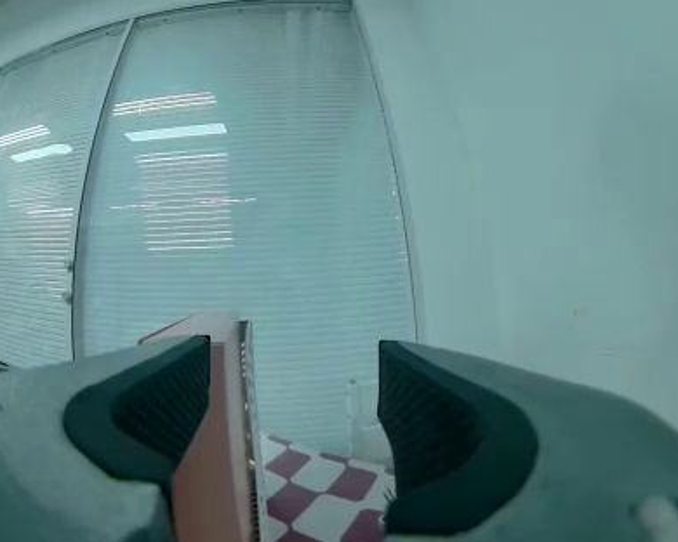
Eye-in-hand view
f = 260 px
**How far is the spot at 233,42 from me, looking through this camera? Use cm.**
approx. 73.0cm

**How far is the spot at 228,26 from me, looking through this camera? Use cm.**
approx. 72.6cm

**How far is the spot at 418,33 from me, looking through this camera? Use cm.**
approx. 86.1cm

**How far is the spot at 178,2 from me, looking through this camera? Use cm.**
approx. 64.7cm

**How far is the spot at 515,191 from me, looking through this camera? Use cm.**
approx. 68.9cm

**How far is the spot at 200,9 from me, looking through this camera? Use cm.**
approx. 68.3cm

